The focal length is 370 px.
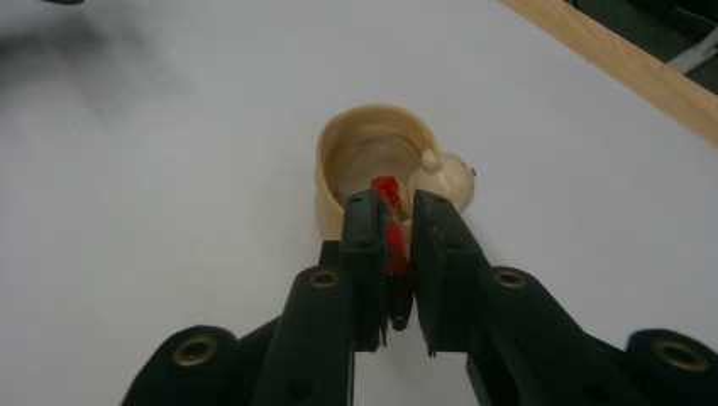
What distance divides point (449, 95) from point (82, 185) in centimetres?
29.4

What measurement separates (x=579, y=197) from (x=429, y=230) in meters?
0.24

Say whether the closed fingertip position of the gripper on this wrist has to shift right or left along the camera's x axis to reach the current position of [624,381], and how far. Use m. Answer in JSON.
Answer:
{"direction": "right", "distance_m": 0.027}

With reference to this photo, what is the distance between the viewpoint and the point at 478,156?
0.948 feet

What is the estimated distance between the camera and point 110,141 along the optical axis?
0.913 feet

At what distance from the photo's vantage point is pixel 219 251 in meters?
0.24

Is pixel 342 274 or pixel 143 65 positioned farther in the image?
pixel 143 65

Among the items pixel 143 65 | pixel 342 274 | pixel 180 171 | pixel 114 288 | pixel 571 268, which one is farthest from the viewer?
pixel 143 65

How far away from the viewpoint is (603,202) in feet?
0.90

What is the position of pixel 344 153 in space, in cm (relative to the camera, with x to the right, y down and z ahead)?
(-0.8, -3.0, 21.9)

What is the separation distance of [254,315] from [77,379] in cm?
9.9

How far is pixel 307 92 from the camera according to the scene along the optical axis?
1.027 ft

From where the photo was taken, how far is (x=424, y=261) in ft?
0.29

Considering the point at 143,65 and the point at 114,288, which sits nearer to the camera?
the point at 114,288

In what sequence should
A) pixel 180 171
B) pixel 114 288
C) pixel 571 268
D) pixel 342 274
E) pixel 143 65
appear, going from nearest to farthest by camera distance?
pixel 342 274
pixel 114 288
pixel 571 268
pixel 180 171
pixel 143 65

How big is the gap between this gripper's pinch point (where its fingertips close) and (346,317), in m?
0.05

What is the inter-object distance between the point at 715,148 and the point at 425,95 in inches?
9.65

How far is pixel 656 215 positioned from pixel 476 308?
28.1cm

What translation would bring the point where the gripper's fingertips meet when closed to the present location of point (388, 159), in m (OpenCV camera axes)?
(0.010, -0.036, 0.118)

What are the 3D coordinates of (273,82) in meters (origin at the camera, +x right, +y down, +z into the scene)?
(-0.073, -0.105, 0.317)

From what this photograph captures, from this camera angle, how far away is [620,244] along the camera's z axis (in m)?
0.26

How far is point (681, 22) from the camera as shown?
1.46 metres

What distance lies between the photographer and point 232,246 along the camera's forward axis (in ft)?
0.80

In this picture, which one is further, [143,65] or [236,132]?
[143,65]

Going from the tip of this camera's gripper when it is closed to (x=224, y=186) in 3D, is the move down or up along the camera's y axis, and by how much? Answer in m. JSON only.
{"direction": "up", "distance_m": 0.021}

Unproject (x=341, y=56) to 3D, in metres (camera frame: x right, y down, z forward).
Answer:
(-0.015, -0.135, 0.337)

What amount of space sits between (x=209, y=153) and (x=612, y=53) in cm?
41.9
